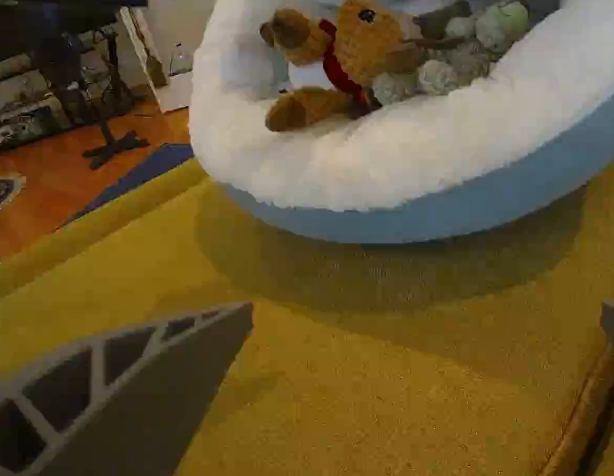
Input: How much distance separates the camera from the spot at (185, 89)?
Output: That's 372 centimeters.
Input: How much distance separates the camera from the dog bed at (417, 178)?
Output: That's 30 centimeters.
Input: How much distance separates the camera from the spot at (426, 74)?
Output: That's 33 centimeters.
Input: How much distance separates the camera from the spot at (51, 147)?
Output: That's 396 centimeters.
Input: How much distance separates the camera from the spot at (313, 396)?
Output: That's 32 centimeters.
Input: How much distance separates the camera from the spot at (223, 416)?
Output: That's 33 centimeters.
